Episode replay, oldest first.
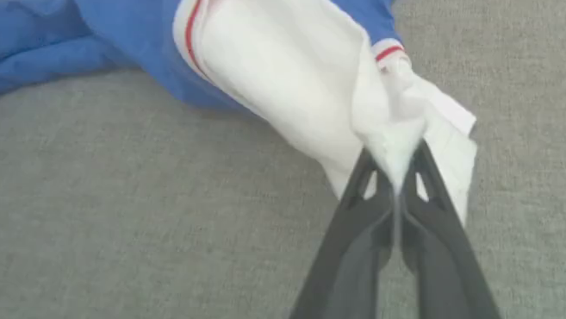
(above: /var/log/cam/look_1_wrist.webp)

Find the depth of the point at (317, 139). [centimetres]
about 13 cm
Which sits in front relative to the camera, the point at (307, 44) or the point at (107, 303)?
the point at (307, 44)
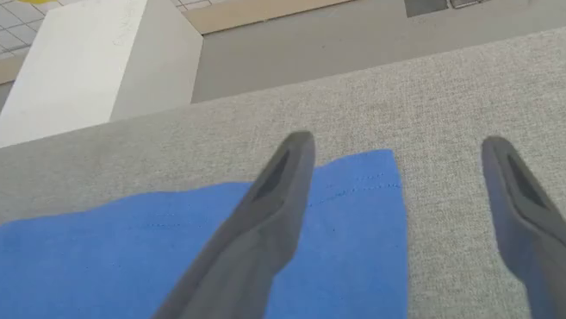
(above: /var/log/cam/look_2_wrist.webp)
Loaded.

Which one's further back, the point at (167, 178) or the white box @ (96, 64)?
the white box @ (96, 64)
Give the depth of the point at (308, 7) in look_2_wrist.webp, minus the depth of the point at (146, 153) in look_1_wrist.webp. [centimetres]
55 cm
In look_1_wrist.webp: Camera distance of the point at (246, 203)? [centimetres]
about 19 cm
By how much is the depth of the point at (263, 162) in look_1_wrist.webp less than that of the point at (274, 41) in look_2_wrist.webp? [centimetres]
58 cm
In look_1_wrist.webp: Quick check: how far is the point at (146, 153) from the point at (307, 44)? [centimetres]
about 11 cm
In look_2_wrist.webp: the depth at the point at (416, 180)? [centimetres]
about 19 cm
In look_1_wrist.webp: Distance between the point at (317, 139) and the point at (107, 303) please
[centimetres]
about 11 cm
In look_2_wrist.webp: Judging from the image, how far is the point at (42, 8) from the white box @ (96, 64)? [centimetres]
about 23 cm
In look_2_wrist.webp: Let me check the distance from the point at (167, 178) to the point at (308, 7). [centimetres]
about 59 cm
